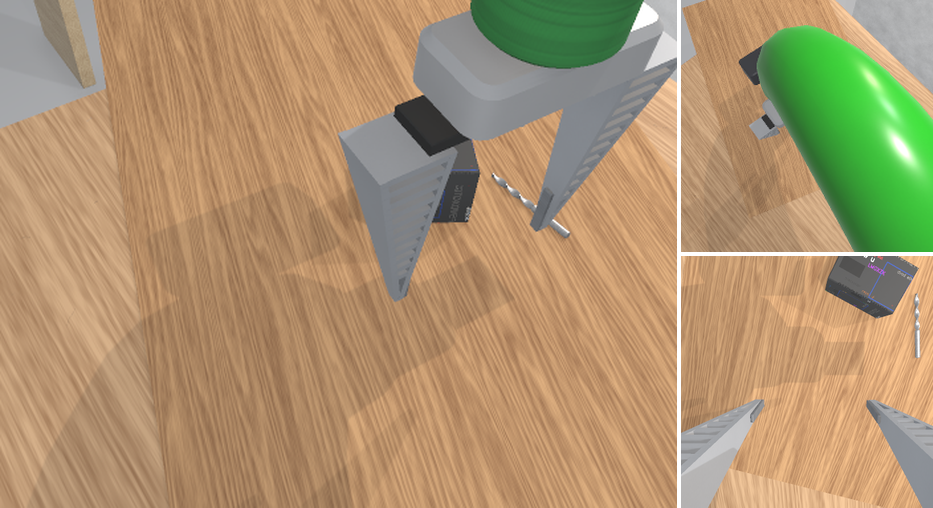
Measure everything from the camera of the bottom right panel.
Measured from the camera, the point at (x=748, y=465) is 25.9 cm away.
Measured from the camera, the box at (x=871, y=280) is 16.4 cm away.
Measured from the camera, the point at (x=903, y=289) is 16.4 cm away.
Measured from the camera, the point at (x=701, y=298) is 21.6 cm away.
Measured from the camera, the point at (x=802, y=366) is 22.8 cm away.
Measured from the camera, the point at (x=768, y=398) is 23.8 cm away.
